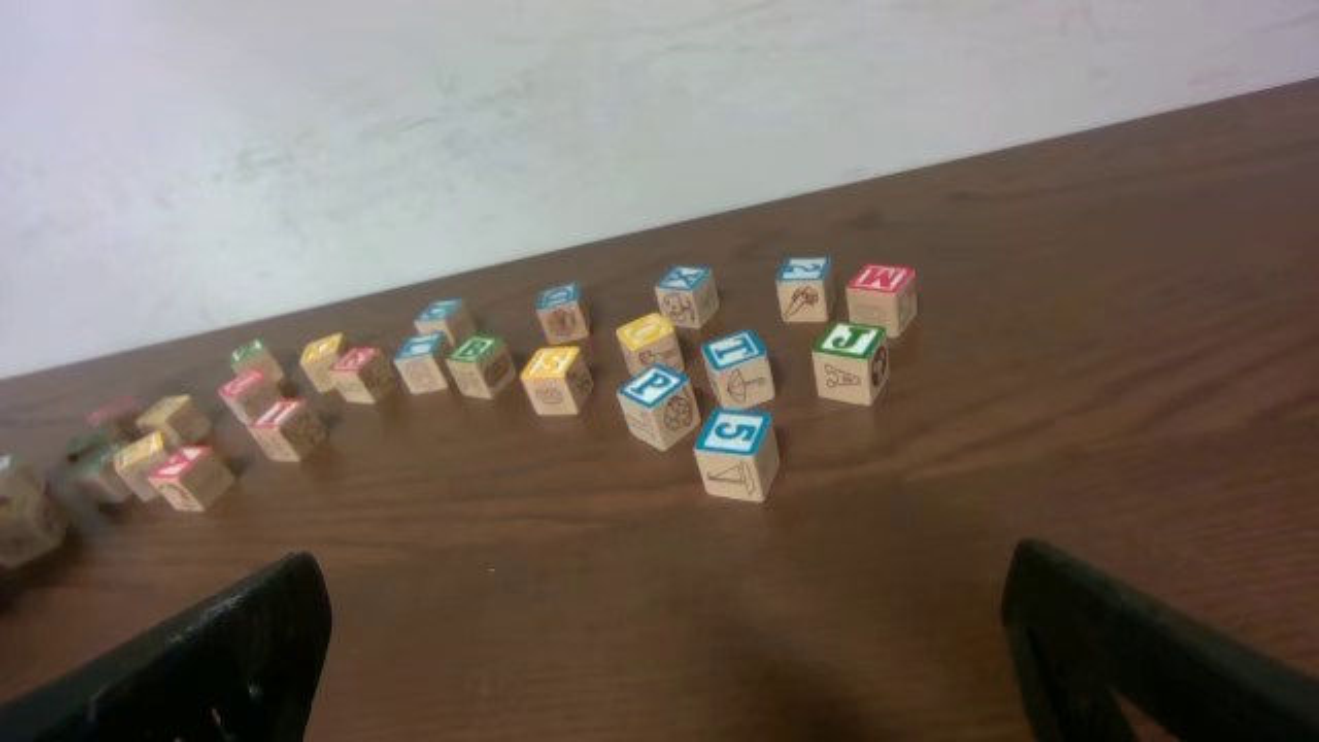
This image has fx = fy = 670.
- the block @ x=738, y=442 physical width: 39 mm
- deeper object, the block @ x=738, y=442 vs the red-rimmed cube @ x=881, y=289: the red-rimmed cube
